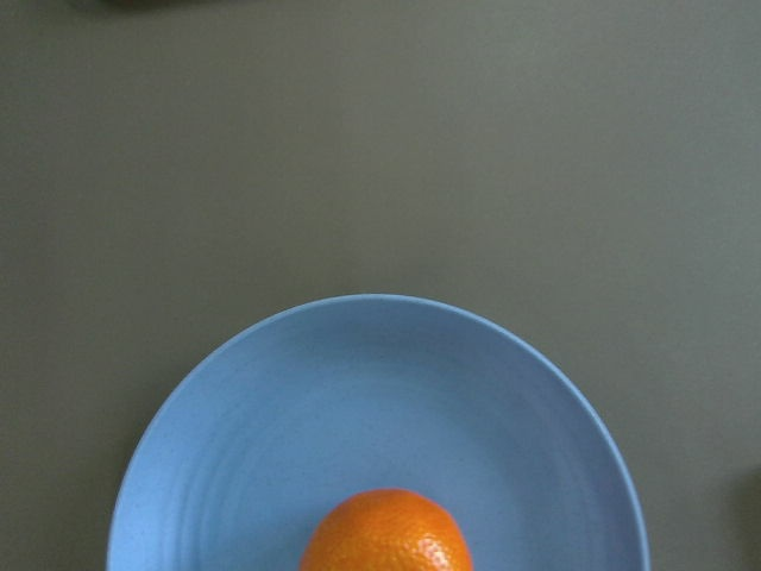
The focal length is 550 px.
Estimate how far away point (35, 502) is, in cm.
27.4
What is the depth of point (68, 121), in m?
0.304
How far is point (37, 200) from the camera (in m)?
0.298
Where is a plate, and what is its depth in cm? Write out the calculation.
Location: (358, 394)
Edges: (145, 433), (609, 433)
Size in the image = 609 - 145 = 464 px
Physical size: about 20.4 cm
Distance from the camera = focal length * physical size / size in the image = 550 * 20.4 / 464 = 24.2 cm
